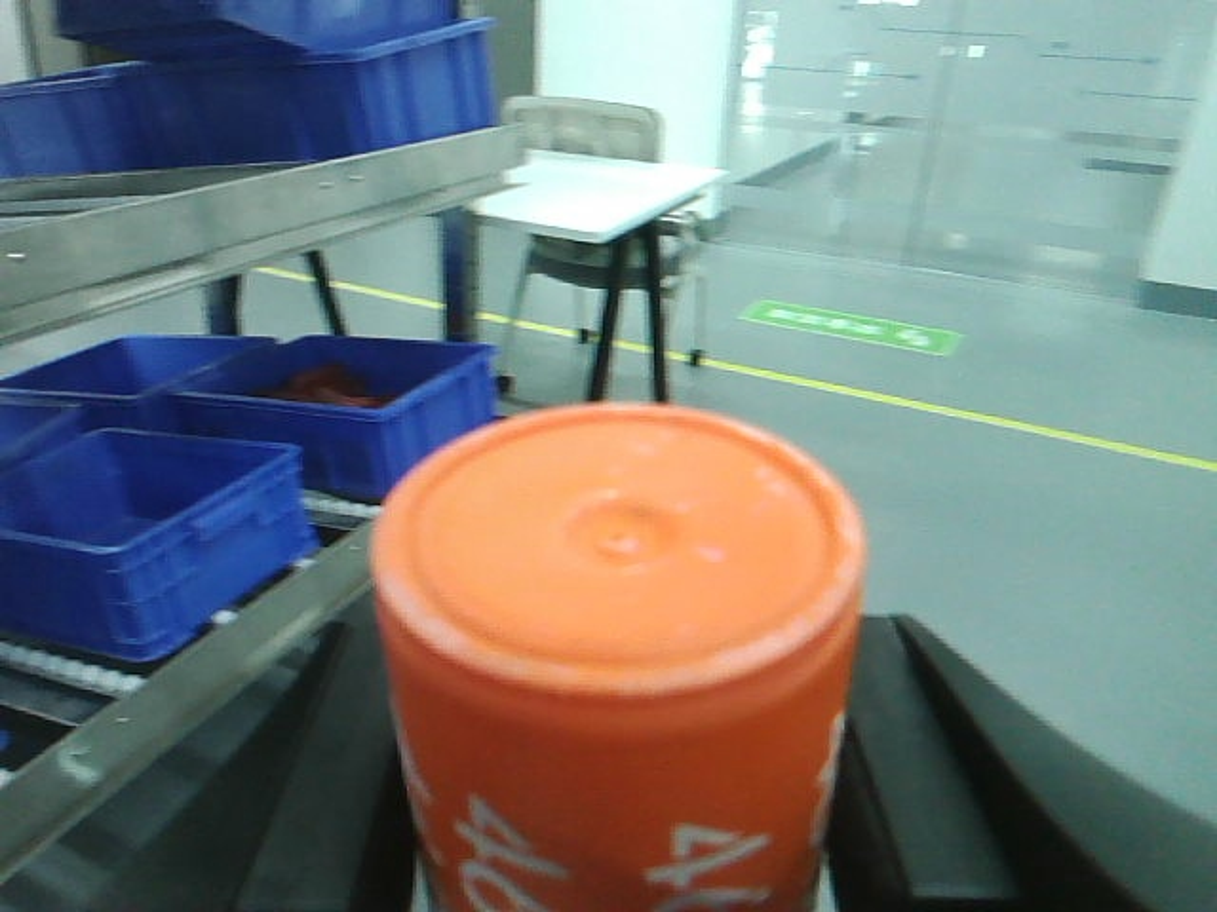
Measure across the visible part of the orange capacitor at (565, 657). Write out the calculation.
Physical size ≈ 4.0 cm
Edges: (386, 657), (852, 657)
Size in the image = 852 - 386 = 466 px
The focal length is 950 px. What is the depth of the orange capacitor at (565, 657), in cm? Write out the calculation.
Distance from the camera = focal length × physical size / size in the image = 950 × 4.0 / 466 = 8.2 cm
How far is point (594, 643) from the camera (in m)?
0.073
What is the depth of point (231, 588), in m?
1.194
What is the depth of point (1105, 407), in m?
3.642
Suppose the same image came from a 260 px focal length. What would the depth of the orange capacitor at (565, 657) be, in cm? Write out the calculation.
Distance from the camera = focal length × physical size / size in the image = 260 × 4.0 / 466 = 2.2 cm
